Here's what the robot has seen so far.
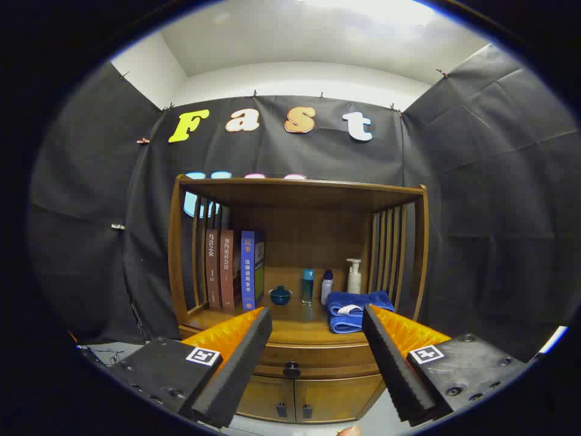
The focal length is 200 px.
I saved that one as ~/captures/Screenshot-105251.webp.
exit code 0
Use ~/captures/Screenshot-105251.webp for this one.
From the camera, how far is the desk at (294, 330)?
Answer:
398 millimetres.
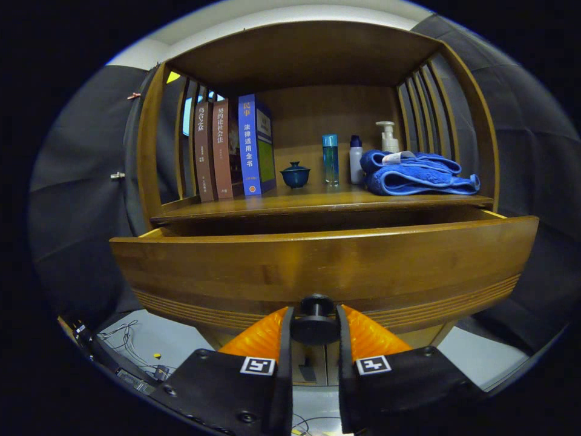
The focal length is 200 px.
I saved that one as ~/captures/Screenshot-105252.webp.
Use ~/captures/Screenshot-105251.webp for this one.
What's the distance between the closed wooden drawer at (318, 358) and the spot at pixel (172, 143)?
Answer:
1509 millimetres.
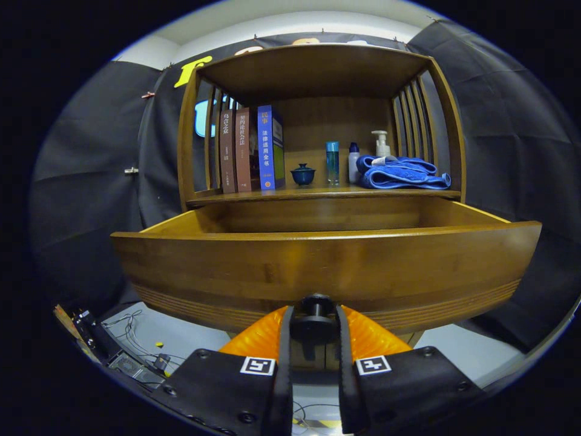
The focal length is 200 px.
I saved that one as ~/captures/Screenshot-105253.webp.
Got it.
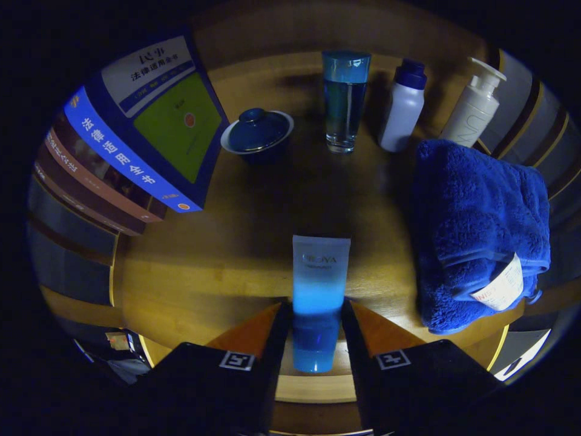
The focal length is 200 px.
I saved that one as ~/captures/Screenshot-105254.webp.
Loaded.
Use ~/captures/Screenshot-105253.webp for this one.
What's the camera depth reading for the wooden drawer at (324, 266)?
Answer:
146 millimetres.
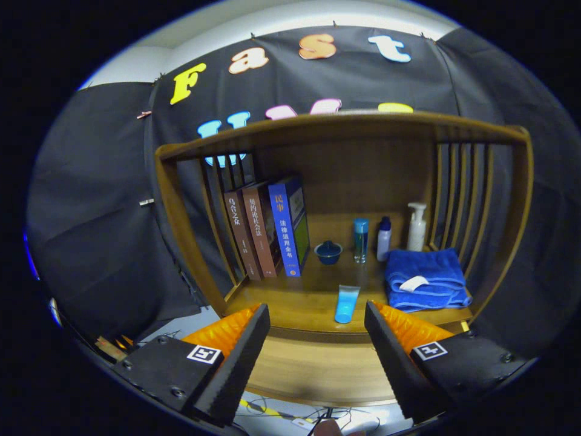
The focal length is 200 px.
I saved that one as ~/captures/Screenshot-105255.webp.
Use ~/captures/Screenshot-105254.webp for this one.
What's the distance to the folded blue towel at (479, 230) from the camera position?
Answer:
74 millimetres.
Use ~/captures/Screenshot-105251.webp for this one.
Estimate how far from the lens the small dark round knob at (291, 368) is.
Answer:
298 millimetres.
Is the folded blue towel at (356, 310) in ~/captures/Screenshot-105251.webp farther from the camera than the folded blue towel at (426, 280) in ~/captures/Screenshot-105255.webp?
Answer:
Yes.
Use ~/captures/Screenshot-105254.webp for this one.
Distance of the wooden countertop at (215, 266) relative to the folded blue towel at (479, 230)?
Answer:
207 millimetres.
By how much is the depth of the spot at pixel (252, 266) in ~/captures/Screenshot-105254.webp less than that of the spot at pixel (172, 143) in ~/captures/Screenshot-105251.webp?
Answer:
941 millimetres.
